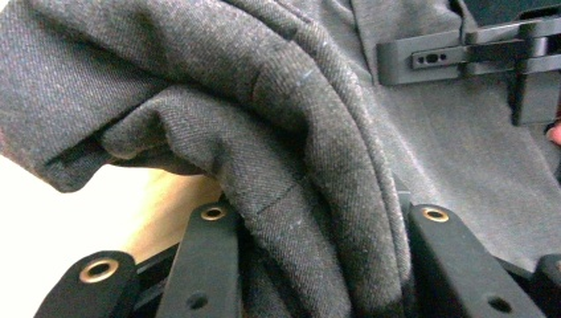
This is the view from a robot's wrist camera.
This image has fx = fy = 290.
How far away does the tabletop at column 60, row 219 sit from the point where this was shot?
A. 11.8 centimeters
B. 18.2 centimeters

A. 11.8 centimeters

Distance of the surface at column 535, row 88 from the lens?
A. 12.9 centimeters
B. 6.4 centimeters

A. 12.9 centimeters

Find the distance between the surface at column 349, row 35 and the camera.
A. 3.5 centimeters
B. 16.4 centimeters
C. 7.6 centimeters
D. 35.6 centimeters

B. 16.4 centimeters

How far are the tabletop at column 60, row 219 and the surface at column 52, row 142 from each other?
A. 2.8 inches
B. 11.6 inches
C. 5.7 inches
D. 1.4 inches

A. 2.8 inches

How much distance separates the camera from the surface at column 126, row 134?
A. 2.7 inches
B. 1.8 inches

A. 2.7 inches

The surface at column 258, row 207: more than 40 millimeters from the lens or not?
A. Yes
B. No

A. Yes

